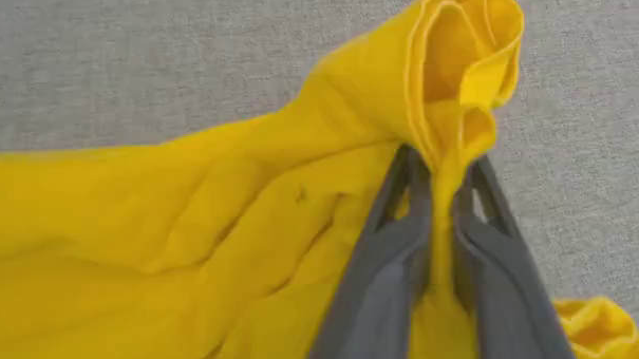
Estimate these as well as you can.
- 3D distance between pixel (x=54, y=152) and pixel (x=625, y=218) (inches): 7.4
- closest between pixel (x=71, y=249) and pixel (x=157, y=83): pixel (x=71, y=249)
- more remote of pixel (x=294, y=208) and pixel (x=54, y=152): pixel (x=54, y=152)
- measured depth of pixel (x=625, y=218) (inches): 6.7
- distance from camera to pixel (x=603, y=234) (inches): 6.7
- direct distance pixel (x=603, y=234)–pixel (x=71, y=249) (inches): 6.5
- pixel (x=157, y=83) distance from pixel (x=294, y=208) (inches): 2.9
